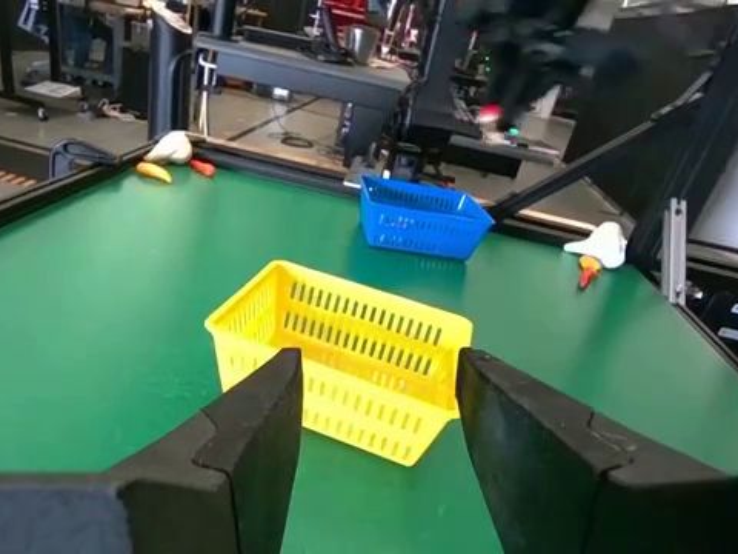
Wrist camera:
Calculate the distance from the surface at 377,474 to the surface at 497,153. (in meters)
1.046m.
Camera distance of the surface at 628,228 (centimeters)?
83.7cm.
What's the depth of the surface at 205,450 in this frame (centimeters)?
6.1cm.
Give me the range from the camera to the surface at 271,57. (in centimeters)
109.1cm.
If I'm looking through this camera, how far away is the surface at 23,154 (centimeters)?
282.8cm.
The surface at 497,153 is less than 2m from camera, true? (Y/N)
Y.
